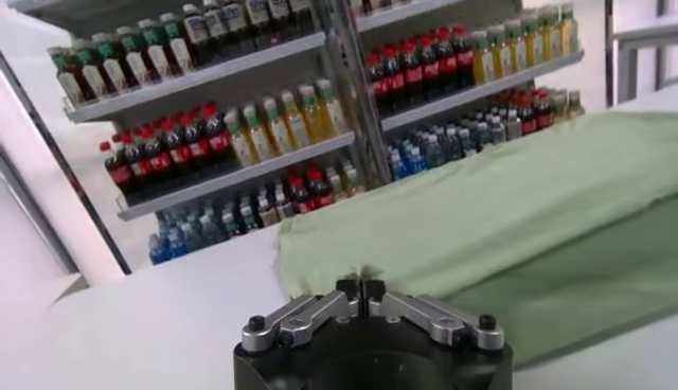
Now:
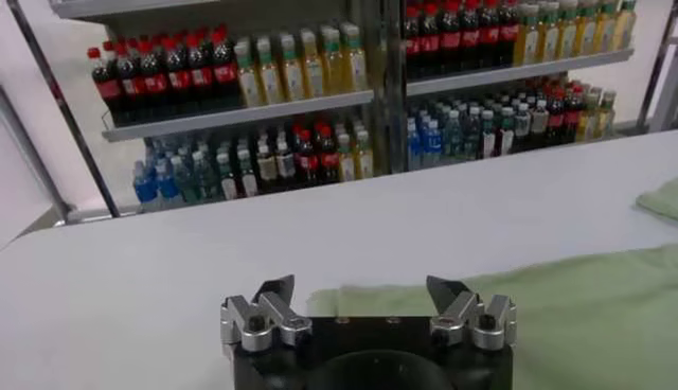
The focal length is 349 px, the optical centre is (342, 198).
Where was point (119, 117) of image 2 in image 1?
[131, 197]
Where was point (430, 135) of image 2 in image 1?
[415, 161]
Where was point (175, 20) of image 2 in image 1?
[171, 105]
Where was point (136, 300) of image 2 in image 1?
[151, 329]
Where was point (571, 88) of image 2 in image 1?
[537, 95]
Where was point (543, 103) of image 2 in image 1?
[514, 112]
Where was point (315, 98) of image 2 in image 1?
[302, 148]
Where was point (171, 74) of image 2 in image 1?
[172, 151]
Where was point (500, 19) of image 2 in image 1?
[455, 49]
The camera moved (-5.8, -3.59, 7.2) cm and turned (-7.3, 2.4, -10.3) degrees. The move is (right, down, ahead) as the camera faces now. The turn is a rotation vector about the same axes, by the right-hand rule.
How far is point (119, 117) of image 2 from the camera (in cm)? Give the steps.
Match in image 1: (131, 197)
Lens distortion: small
Corrected for the turn = (131, 197) rotated by (7.3, -2.4, 10.3) degrees = (115, 111)
Shift in y = 111 − 117 = -6 px, too small to triangulate
Depth by eye ≈ 108.1 cm
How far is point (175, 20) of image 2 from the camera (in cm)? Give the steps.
Match in image 1: (171, 105)
Lens distortion: small
Corrected for the turn = (171, 105) rotated by (7.3, -2.4, 10.3) degrees = (168, 20)
Shift in x = 168 − 175 = -7 px, too small to triangulate
Depth by eye ≈ 121.1 cm
